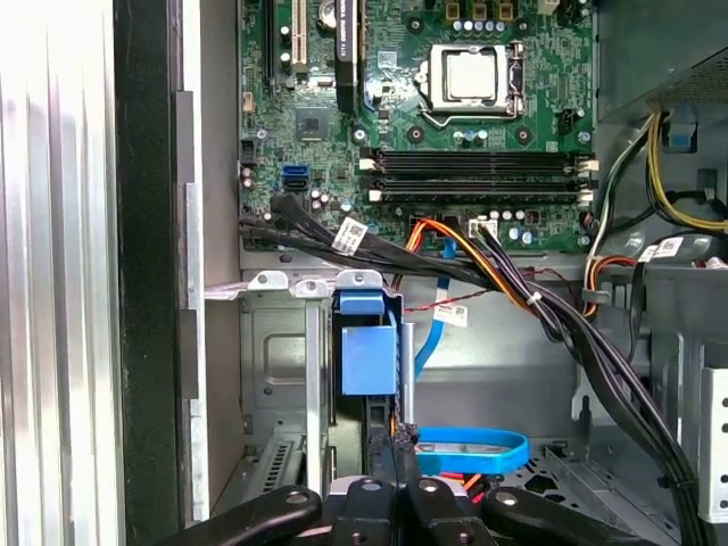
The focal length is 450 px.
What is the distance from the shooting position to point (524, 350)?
33.5cm

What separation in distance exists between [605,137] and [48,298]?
0.420m

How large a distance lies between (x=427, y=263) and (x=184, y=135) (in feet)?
0.471

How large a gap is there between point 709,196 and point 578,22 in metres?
0.157

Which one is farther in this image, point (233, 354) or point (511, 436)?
point (233, 354)

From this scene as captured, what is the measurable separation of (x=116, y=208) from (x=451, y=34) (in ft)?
0.841

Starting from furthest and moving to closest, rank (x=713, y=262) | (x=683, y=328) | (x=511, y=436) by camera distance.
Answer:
1. (x=713, y=262)
2. (x=683, y=328)
3. (x=511, y=436)

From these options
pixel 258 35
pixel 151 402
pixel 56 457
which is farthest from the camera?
pixel 56 457

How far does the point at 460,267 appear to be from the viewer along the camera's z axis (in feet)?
0.859

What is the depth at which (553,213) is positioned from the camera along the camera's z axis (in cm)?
31.5

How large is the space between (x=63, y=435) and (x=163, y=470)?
9.30 inches

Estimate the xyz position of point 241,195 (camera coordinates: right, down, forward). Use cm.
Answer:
(-8.1, -5.7, 30.3)

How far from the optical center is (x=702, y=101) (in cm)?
28.4

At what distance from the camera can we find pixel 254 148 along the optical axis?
0.302 metres

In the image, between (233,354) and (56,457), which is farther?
(56,457)

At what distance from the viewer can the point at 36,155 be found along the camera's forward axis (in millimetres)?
318

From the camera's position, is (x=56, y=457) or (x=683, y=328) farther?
(x=56, y=457)

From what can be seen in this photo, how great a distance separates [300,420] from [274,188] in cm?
16.5

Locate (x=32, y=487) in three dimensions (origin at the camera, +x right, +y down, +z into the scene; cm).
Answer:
(-24.3, 15.4, 32.9)

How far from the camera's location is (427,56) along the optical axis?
30.8cm

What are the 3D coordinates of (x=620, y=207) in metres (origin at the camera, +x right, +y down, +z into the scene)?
(0.186, -0.052, 0.323)

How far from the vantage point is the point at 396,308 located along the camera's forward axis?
0.182m

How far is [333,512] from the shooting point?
10.3 cm
